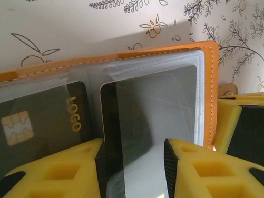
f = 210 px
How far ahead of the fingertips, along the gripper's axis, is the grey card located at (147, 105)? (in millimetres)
11 millimetres
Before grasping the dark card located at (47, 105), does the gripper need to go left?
Yes
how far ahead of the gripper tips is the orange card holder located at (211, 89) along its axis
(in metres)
0.033 metres
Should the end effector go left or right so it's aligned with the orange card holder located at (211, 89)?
Right
